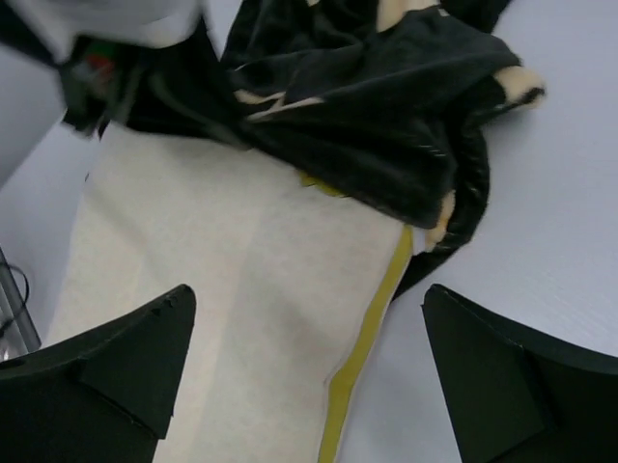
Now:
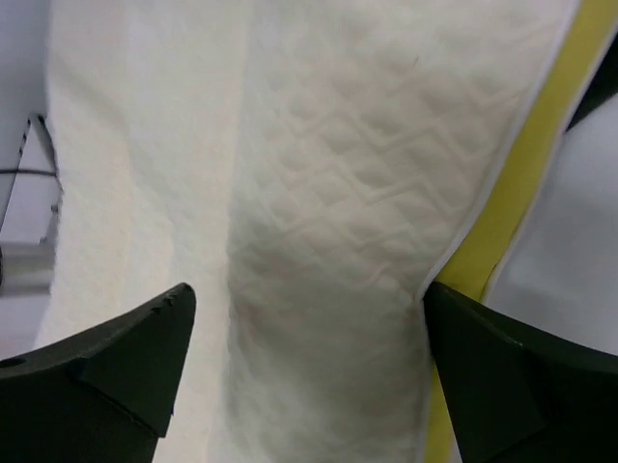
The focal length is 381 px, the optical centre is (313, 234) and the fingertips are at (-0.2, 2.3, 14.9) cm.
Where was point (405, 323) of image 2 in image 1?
[313, 401]
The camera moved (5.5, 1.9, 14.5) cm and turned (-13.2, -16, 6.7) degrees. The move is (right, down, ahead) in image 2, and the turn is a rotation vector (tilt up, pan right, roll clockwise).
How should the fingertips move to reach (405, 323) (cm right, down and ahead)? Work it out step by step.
Match in image 1: (313, 401)
Lens distortion: small
With the camera's turn undone = (313, 401) rotated by (13.2, 16, -6.7) degrees = (433, 302)
Parallax in x = 433 - 405 = 28 px
Pixels from centre = 433 - 313 = 120 px
Depth = (focal length · move right - pixels from centre · move ahead) / parallax = (381 · 5.5 - 120 · 14.5) / 28 = (2095.5 - 1740) / 28 = 355.5 / 28 = 12.7 cm
Right of the camera = (x - centre x) · depth / focal length = (405 - 313) · 12.7 / 381 = 3.1 cm
Down from the camera = (y - centre y) · depth / focal length = (323 - 234) · 12.7 / 381 = 3.0 cm
Offset = (right, down, depth) - fingertips = (3.1, 3.0, 12.7) - (-0.2, 2.3, 14.9) = (3.3, 0.7, -2.2) cm
Between the fingers? maybe
